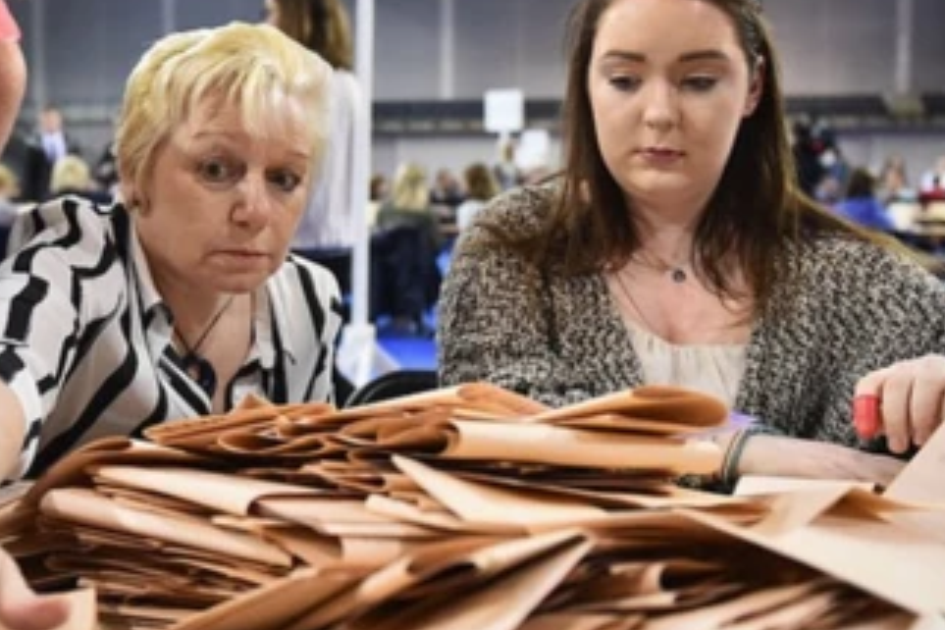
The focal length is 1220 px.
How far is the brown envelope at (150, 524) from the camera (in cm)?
78.8
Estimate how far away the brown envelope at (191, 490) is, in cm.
80.0
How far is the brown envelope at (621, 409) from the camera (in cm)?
79.0
